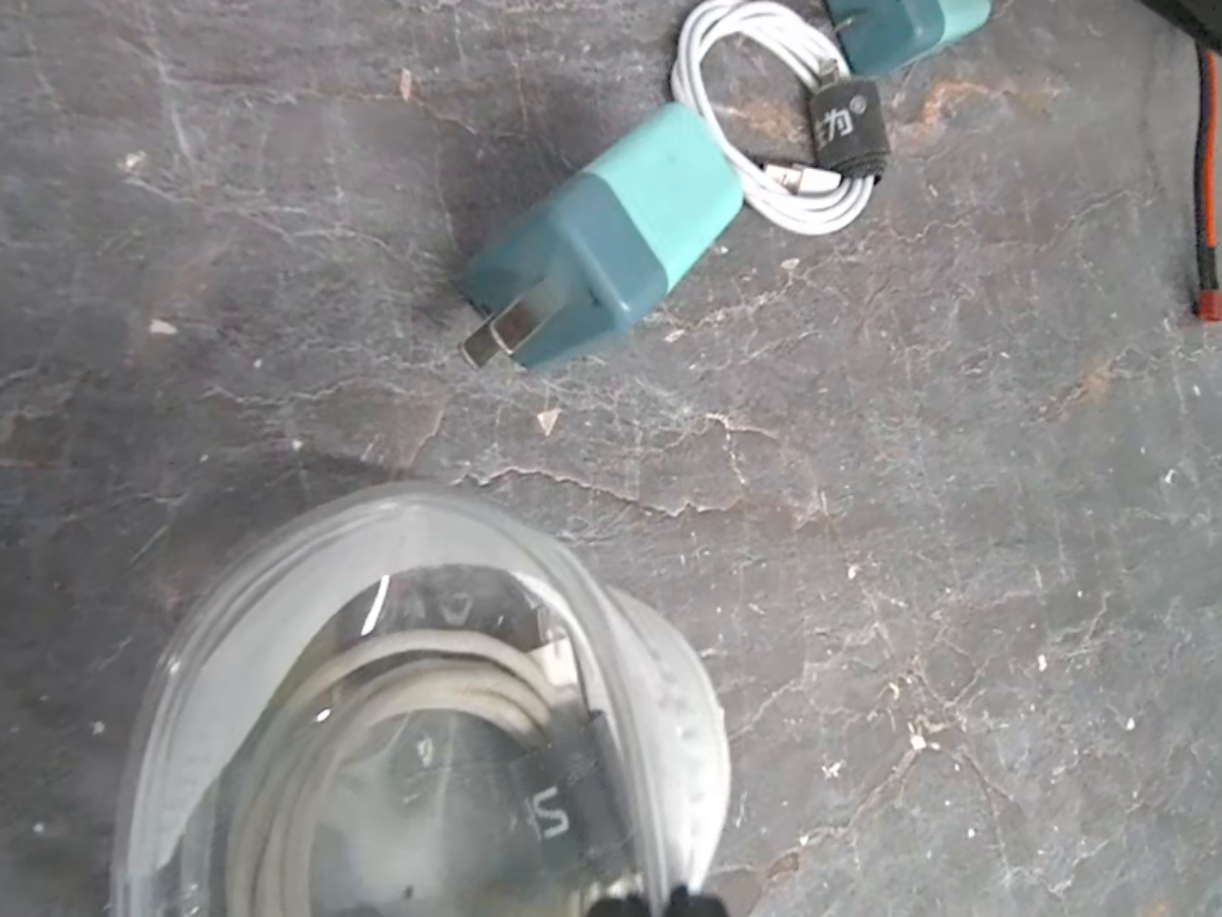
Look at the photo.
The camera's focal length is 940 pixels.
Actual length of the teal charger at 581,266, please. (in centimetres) It measures roughly 6.4 cm.
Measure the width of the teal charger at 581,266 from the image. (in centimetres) 2.6 cm, roughly.
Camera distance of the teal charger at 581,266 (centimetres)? About 17.0 cm from the camera.
